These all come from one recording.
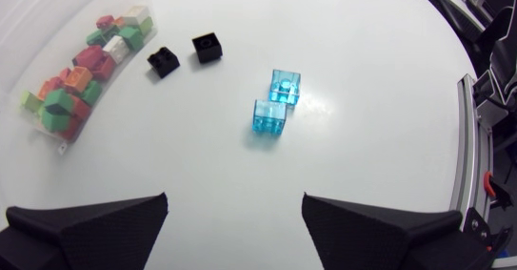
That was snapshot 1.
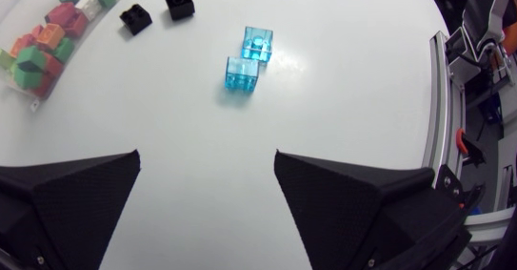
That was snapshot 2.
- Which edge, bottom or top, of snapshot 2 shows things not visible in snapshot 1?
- Bottom.
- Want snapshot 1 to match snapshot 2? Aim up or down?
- Down.
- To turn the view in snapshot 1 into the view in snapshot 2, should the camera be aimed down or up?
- Down.
